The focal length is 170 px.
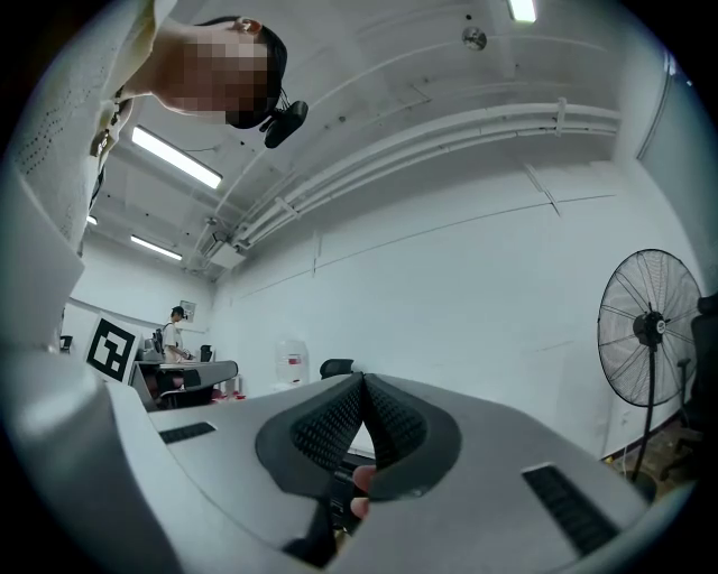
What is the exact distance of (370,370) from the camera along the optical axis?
53.93 inches

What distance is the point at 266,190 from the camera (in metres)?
2.644

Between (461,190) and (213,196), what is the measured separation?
12.667ft

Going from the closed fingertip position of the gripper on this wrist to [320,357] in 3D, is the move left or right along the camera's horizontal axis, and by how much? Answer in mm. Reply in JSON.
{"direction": "left", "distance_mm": 404}

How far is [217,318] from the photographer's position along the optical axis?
3693mm

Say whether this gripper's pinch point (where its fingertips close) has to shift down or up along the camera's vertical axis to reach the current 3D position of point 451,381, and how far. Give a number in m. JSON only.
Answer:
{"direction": "down", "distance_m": 0.631}

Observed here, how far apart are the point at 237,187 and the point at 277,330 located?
104.55 inches

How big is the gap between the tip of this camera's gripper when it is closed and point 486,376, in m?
1.335

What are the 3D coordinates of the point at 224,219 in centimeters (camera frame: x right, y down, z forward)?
(-268.4, -134.1, 274.8)

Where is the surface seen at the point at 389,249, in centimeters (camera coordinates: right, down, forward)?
(31.0, -37.6, 170.1)

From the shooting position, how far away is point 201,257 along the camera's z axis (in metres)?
3.561

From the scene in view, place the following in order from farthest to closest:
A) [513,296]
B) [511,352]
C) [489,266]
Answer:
[489,266] > [513,296] > [511,352]

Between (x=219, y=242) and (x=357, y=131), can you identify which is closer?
(x=357, y=131)

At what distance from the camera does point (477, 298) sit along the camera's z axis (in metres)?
1.139

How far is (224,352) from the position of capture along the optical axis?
9.673 feet

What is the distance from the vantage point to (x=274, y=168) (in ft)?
7.628

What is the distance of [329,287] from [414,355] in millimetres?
1176

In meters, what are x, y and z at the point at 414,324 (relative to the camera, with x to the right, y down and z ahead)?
(0.445, 0.311, 1.323)

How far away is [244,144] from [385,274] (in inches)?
110.90

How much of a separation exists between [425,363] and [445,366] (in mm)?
151

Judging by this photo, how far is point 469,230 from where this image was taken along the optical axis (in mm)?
1338

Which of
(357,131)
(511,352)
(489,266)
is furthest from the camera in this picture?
(357,131)

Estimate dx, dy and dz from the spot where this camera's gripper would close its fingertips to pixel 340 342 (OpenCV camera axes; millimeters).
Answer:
(-179, 501, 1514)

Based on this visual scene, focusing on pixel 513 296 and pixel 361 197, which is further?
pixel 361 197

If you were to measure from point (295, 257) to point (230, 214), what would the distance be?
1.909 m

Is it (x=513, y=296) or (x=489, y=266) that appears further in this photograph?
(x=489, y=266)

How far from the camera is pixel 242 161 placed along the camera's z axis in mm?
2062
